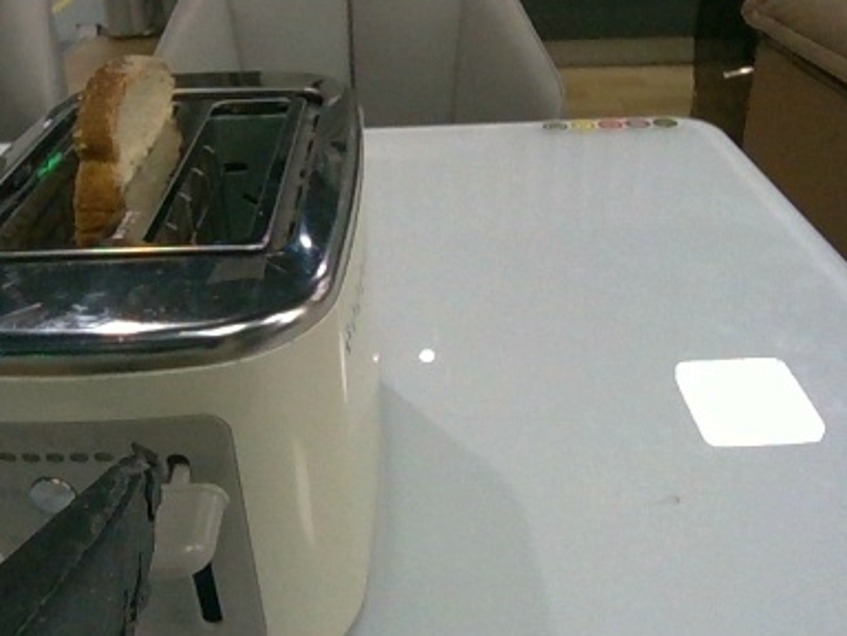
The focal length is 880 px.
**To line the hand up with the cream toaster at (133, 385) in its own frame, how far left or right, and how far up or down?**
left: 0.088 m, then down: 0.088 m

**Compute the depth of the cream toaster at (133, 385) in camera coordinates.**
~0.253 m

